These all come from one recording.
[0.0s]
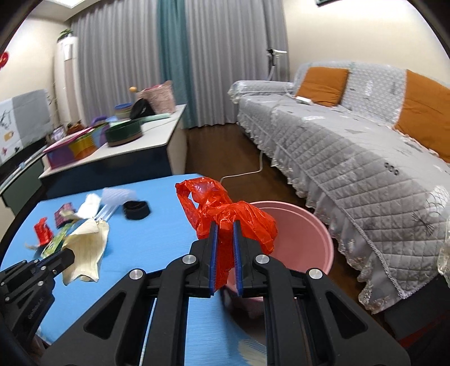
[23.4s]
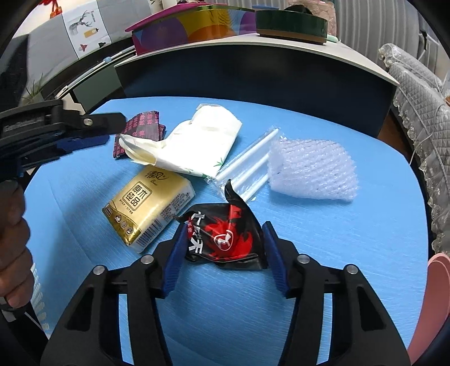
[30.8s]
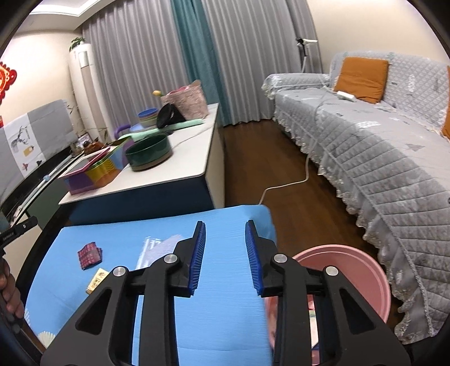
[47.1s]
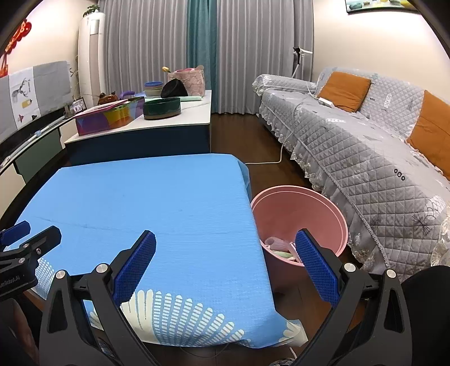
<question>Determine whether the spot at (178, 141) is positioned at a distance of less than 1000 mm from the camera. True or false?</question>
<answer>true</answer>
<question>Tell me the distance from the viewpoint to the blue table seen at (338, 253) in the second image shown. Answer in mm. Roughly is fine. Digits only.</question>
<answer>109</answer>
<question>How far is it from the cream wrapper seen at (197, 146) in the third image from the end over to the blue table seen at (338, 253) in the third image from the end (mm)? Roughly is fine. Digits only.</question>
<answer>165</answer>
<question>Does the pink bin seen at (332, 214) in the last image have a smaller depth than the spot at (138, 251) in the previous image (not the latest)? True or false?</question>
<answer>false</answer>
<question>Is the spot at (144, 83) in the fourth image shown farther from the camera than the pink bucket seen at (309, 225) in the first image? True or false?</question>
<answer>true</answer>
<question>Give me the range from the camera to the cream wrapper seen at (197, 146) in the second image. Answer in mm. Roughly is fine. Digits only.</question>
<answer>174</answer>
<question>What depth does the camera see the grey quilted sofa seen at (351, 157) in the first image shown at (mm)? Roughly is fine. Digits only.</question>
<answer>406</answer>
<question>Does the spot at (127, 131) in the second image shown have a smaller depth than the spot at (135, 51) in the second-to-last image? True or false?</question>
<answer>true</answer>
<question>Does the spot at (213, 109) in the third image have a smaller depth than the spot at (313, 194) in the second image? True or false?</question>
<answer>false</answer>
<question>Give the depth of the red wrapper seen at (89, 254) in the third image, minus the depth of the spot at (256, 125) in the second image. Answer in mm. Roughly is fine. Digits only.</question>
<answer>97</answer>
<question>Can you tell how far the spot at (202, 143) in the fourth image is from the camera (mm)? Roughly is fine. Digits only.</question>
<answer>510</answer>
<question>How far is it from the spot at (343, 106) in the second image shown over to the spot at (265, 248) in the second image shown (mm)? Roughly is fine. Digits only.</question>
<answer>216</answer>
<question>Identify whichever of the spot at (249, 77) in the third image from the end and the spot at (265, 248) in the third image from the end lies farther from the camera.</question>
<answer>spot at (249, 77) in the third image from the end</answer>
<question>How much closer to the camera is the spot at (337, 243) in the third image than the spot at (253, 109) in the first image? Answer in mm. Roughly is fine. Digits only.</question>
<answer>674</answer>
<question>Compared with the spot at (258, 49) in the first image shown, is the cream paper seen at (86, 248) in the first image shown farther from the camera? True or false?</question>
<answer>false</answer>
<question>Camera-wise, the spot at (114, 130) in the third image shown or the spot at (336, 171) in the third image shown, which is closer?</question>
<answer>spot at (336, 171) in the third image shown</answer>
